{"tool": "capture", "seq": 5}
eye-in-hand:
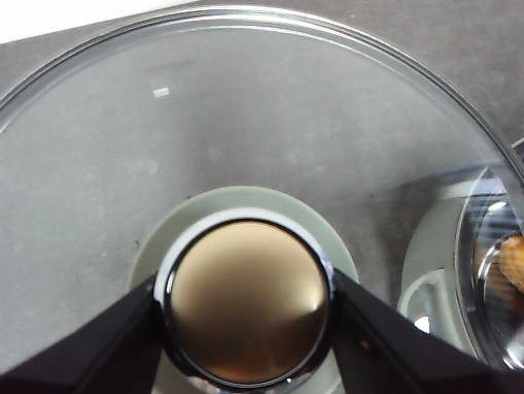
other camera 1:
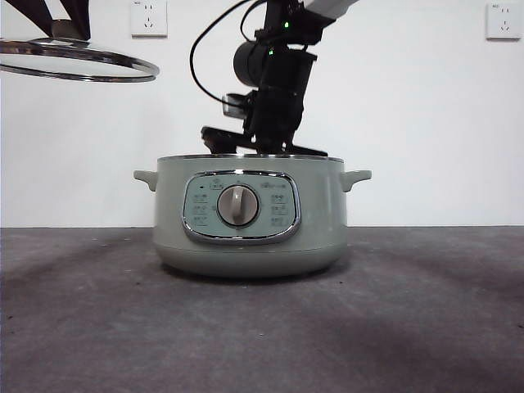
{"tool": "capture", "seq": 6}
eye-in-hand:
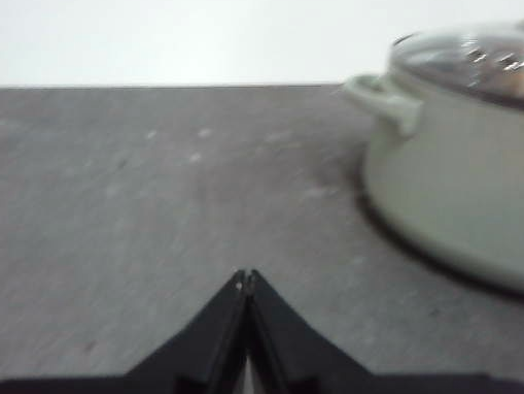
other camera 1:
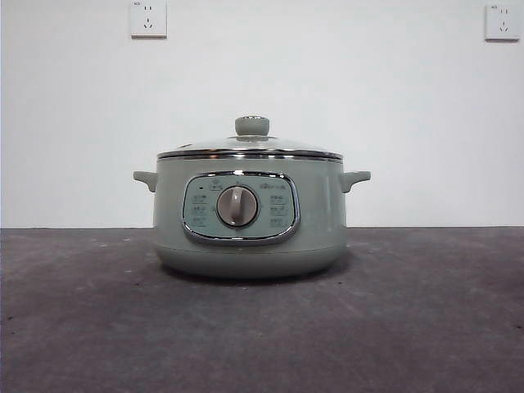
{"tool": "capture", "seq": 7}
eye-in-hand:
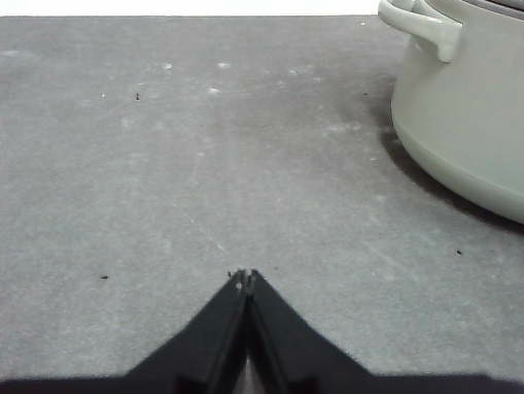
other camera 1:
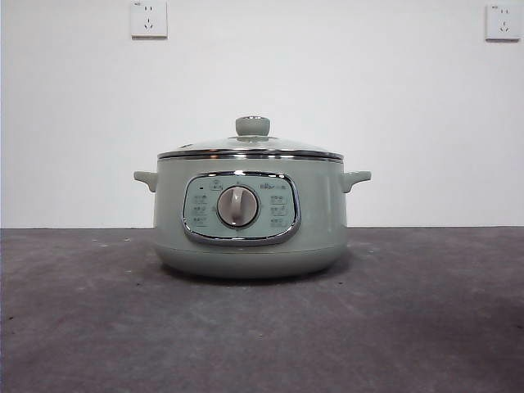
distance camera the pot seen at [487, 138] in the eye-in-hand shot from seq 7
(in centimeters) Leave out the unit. 29.4
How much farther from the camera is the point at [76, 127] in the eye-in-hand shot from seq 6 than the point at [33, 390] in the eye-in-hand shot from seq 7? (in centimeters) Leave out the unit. 51.0
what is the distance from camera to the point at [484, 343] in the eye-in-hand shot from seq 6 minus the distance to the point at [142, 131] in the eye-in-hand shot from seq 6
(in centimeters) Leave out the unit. -26.7
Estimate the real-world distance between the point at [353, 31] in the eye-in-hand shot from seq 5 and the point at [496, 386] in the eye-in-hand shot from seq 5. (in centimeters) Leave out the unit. 14.5
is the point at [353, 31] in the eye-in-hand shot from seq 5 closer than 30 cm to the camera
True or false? True.
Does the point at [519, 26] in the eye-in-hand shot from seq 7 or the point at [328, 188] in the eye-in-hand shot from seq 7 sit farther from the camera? point at [328, 188] in the eye-in-hand shot from seq 7
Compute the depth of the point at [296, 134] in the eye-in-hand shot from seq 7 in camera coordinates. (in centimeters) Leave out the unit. 41.9
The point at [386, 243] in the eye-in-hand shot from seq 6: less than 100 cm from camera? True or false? True.
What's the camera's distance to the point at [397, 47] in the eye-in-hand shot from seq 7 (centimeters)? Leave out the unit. 61.7
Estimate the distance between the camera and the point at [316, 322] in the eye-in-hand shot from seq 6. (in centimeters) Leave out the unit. 30.5
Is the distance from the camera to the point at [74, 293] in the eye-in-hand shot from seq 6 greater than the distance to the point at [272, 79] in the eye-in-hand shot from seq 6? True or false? False.
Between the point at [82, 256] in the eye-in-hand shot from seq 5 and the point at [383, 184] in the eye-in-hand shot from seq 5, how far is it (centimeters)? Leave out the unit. 31.6
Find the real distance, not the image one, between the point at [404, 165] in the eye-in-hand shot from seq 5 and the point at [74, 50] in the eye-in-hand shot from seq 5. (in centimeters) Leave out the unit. 40.2
